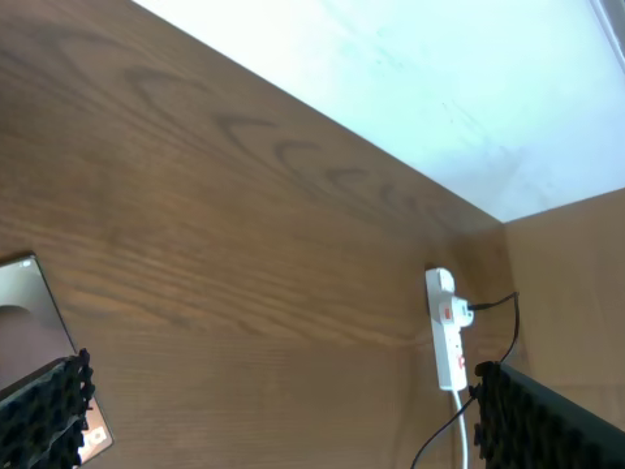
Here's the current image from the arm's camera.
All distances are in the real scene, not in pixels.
[request] Could you work out the distance between point <145, 439> and point <608, 143>? Roughly is fine. Tell me briefly.
[reply] Around 90 cm.
[request] How far is point <511, 164> from where the picture was taken? Roughly is fine. Tell me briefly.
[reply] 86 cm, roughly.
[request] Depth of point <432, 248> from the viewer? Roughly is fine. Tell me briefly.
[reply] About 83 cm from the camera.
[request] How far into the scene is point <145, 439>, counting from the camera? Roughly is fine. Tell me briefly.
[reply] Roughly 35 cm from the viewpoint.
[request] Given point <599, 262> and point <91, 302>, return the one farther from the camera. Tell me briefly.
[reply] Point <599, 262>.
